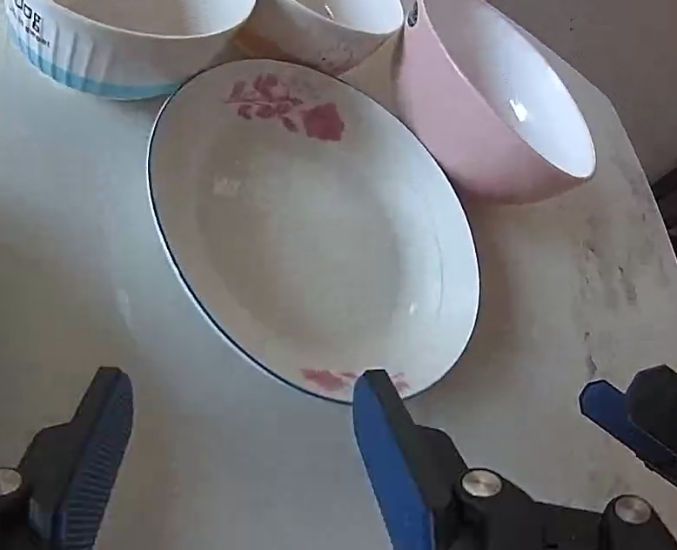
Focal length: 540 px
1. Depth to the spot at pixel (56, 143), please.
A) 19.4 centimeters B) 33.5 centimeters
A
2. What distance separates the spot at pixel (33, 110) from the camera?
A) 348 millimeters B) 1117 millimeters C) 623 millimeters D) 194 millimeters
D
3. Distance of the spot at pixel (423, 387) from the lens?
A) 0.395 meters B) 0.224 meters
B
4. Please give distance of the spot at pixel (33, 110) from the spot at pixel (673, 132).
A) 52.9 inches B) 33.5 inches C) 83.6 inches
C
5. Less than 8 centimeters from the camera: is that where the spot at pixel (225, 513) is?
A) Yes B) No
B
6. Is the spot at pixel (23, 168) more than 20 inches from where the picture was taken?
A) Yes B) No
B
